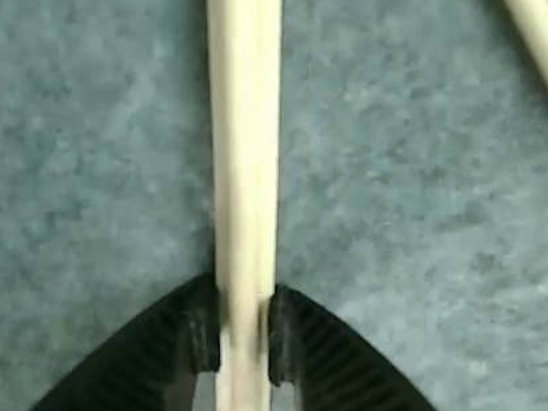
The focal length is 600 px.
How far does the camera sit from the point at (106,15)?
11.8 centimetres
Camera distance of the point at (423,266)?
14.6 centimetres
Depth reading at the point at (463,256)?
14.6 centimetres
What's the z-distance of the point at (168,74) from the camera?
12.3 centimetres
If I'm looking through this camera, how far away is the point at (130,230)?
13.8 centimetres
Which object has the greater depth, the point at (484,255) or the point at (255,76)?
the point at (484,255)
